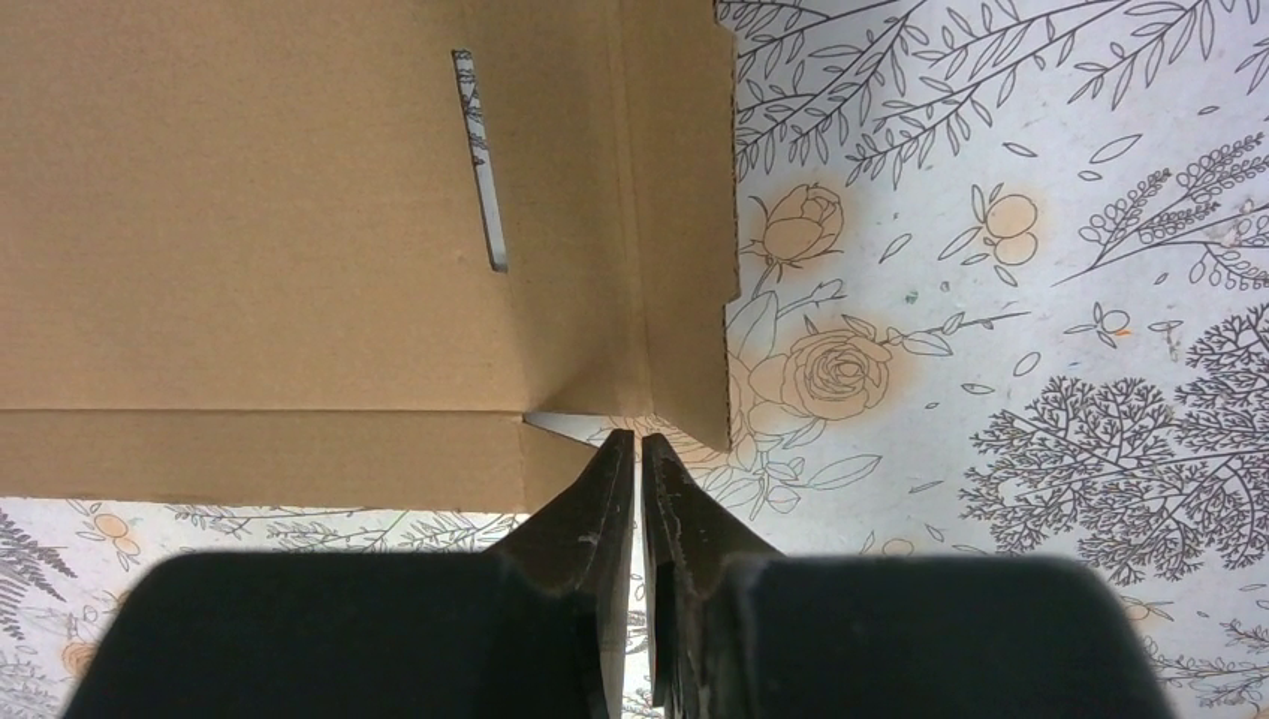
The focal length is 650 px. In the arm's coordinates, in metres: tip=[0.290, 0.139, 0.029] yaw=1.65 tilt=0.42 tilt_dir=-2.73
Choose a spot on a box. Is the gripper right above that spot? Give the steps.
Box: pixel (276, 348)
Spot straight below the gripper: (650, 398)
Error right in the picture ≈ -0.104 m
Error up in the picture ≈ 0.008 m
Picture right, in the arm's axes = (cos(yaw), sin(yaw)) = (cos(1.65), sin(1.65)) = (-0.079, 0.997)
Picture up, in the arm's axes = (-sin(yaw), cos(yaw)) = (-0.997, -0.079)
Move = error right × picture right + error up × picture up = -0.104 × (-0.079, 0.997) + 0.008 × (-0.997, -0.079) = (0.000, -0.104) m
Goal = tip + move = (0.290, 0.139) + (0.000, -0.104) = (0.290, 0.035) m
Distance to move = √(0.000² + (-0.104)²) = 0.104 m
Lined up (within 0.02 m)? 0.104 ≥ 0.02, so no
